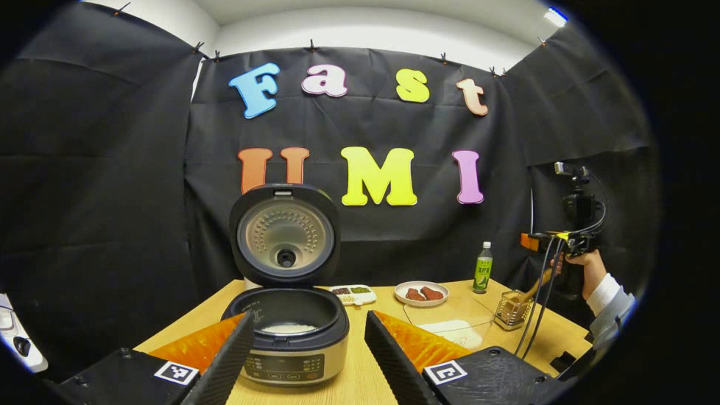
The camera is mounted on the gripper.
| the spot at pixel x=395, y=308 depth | 0.67 m |
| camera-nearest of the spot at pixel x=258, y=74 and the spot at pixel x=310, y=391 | the spot at pixel x=310, y=391 |
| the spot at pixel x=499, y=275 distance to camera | 1.08 m |
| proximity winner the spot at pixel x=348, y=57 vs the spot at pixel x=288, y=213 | the spot at pixel x=288, y=213 |
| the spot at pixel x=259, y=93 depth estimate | 0.95 m |
